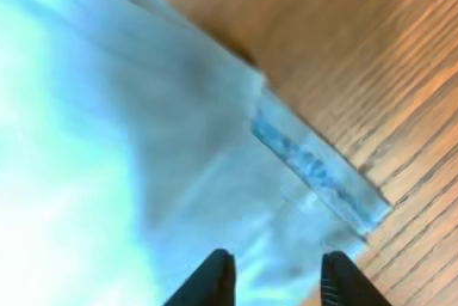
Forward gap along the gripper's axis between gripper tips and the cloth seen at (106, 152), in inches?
1.8 in
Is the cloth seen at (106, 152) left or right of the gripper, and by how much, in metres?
0.060 m to the left
